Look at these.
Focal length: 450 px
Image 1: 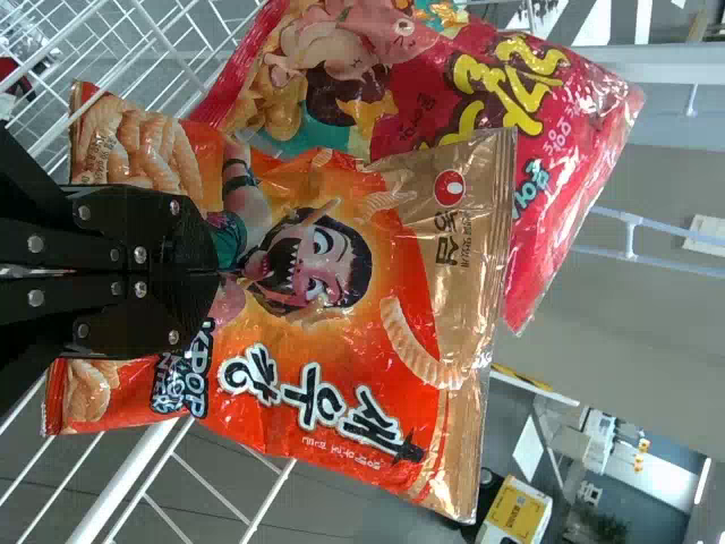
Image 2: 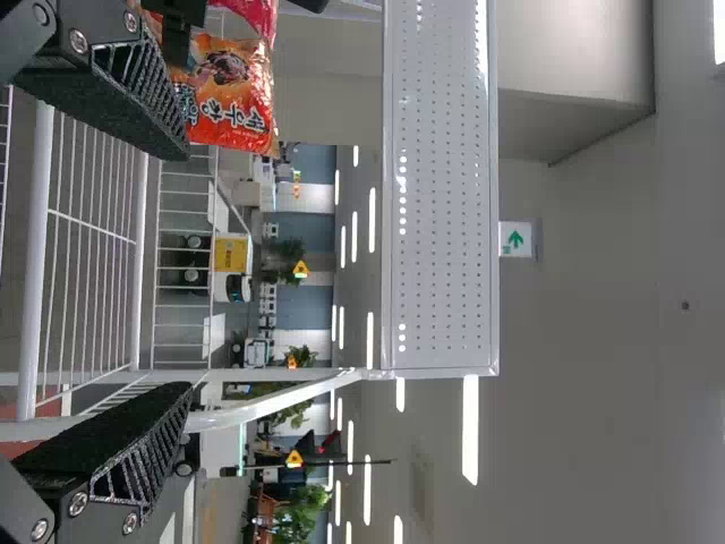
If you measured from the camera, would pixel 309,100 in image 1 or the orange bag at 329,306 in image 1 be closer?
Weighing pixel 309,100 in image 1 against the orange bag at 329,306 in image 1 for camera distance, the nearer is the orange bag at 329,306 in image 1.
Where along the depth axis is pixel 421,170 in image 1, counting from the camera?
Measured from the camera, pixel 421,170 in image 1 is 183 mm away.
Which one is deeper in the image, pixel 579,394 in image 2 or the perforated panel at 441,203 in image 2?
Between the perforated panel at 441,203 in image 2 and pixel 579,394 in image 2, the more distant from the lens is pixel 579,394 in image 2.
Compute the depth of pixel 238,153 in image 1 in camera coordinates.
Looking through the camera, pixel 238,153 in image 1 is about 206 mm away.
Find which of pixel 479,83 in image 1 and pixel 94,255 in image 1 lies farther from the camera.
Between pixel 94,255 in image 1 and pixel 479,83 in image 1, the one that lies farther from the camera is pixel 479,83 in image 1.
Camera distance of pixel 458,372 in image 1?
The z-distance from the camera to pixel 458,372 in image 1 is 180 mm.
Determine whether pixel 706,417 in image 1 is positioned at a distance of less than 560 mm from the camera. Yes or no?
no
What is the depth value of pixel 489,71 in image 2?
Pixel 489,71 in image 2 is at a depth of 730 mm.
